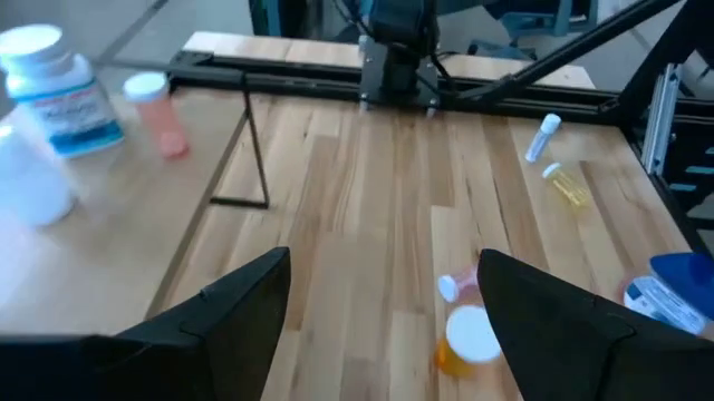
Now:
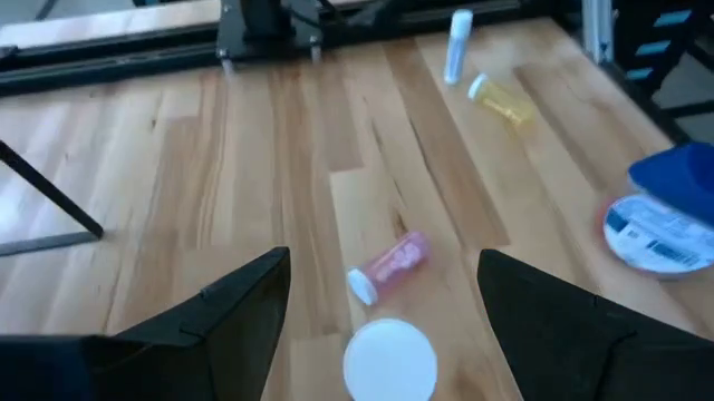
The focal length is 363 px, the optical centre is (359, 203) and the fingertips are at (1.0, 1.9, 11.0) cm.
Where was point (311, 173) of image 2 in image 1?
[418, 201]
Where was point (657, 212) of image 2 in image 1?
[663, 291]
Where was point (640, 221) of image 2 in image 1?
[650, 295]
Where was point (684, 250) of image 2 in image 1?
[676, 321]
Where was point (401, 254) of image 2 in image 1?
[474, 274]
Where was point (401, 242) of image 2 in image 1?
[475, 265]
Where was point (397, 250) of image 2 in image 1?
[473, 270]
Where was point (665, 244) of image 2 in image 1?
[664, 315]
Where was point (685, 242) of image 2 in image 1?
[678, 316]
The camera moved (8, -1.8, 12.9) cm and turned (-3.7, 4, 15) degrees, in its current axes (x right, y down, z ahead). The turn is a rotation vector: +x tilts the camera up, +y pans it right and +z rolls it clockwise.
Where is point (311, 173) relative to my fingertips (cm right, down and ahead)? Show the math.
Same point in image 1: (418, 201)
Lens distortion: small
With the camera's turn undone = (418, 201) rotated by (3.7, -4, -15) degrees = (387, 166)
Parallax in x = 387 - 311 = 76 px
Pixels from centre = 387 - 359 = 28 px
Depth = (focal length · move right - pixels from centre · move ahead) / parallax = (363 · 8 - 28 · 12.9) / 76 = (2904 - 361.2) / 76 = 2542.8 / 76 = 33.5 cm
Right of the camera = (x - centre x) · depth / focal length = (311 - 359) · 33.5 / 363 = -4.4 cm
Down from the camera = (y - centre y) · depth / focal length = (173 - 203) · 33.5 / 363 = -2.8 cm
From the fingertips = (right, down, depth) - fingertips = (-4.4, -2.8, 33.5) - (1.0, 1.9, 11.0) = (-5.4, -4.7, 22.5) cm
Between the fingers? no
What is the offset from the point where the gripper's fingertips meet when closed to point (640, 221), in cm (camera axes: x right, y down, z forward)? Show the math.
Same point in image 1: (650, 295)
Lens distortion: small, but the shift is too small to rely on once the turn is undone
Estimated depth ≈ 23.1 cm
Right of the camera ≈ 18.2 cm
Down from the camera ≈ 1.1 cm
From the fingertips = (right, down, depth) - fingertips = (18.2, 1.1, 23.1) - (1.0, 1.9, 11.0) = (17.2, -0.8, 12.1) cm
Between the fingers? no
